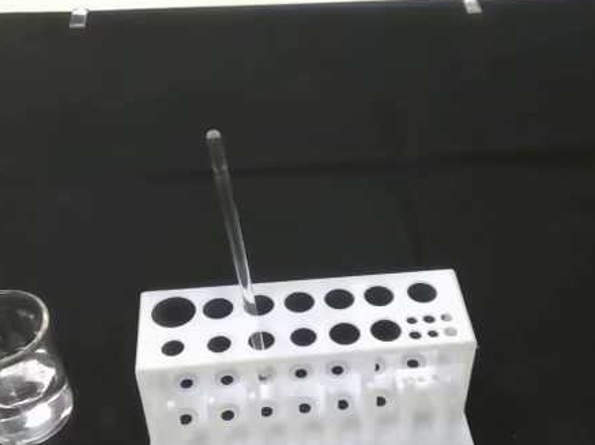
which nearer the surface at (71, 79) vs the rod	rod
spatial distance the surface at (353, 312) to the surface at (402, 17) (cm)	60
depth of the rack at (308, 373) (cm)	57
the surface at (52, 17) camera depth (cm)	107
